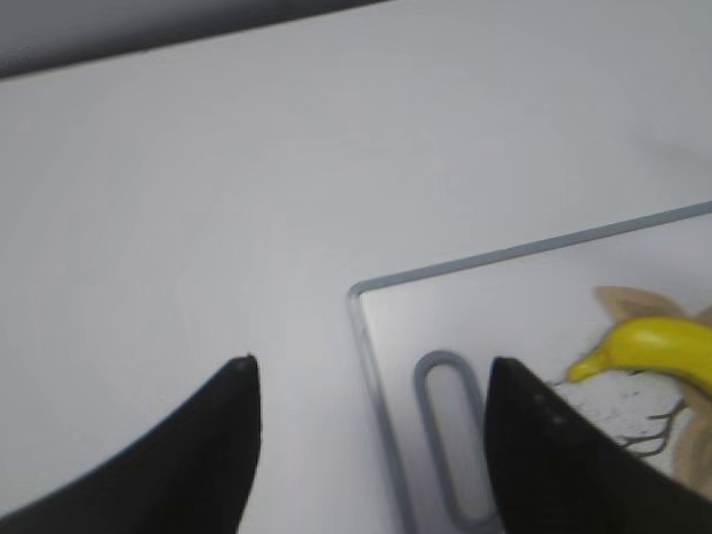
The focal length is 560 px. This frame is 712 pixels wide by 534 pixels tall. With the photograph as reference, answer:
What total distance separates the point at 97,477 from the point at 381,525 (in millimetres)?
305

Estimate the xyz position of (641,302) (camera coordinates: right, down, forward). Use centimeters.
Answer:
(18.1, 2.2, 35.7)

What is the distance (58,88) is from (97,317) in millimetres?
185

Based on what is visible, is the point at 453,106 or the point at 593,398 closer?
the point at 593,398

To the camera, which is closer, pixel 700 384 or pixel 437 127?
pixel 700 384

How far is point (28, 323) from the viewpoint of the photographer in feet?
1.297

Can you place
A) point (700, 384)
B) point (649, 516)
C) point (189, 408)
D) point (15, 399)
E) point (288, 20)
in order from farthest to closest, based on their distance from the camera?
1. point (288, 20)
2. point (15, 399)
3. point (700, 384)
4. point (189, 408)
5. point (649, 516)

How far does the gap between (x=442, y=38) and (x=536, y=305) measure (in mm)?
209

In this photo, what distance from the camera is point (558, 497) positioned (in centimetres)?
7.8

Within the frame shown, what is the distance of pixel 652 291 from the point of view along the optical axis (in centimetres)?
35.8

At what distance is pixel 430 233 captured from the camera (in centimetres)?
38.2

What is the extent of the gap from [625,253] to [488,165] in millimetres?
106

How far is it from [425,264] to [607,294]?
0.383 feet

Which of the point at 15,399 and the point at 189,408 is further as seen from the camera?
the point at 15,399

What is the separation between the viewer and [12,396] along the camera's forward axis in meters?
0.385

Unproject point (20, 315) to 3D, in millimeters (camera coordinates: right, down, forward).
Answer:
(-233, 33, 397)

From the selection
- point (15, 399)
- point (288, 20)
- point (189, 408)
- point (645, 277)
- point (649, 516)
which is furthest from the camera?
point (288, 20)

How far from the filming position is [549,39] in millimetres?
407

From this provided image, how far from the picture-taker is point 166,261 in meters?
0.396

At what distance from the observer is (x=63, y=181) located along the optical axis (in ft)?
1.368

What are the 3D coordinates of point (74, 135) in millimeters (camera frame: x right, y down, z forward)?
(-211, -99, 424)

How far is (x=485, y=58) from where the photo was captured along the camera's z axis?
40.8 centimetres

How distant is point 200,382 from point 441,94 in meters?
0.262
